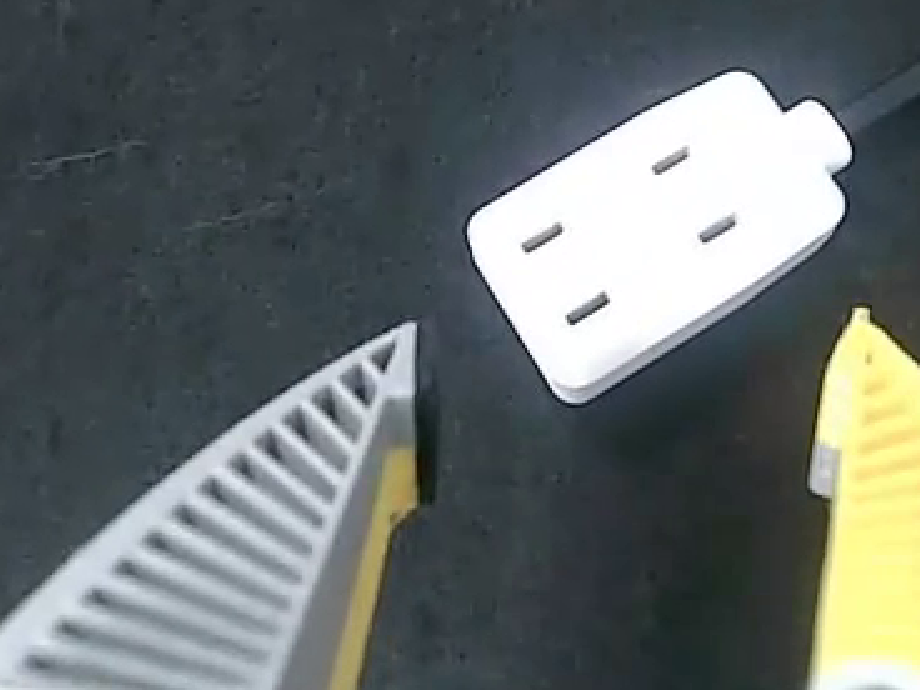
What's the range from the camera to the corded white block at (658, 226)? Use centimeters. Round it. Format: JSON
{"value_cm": 16}
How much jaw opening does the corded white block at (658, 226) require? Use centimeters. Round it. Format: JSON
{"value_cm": 3}
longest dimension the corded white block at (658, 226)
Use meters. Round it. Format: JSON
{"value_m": 0.06}
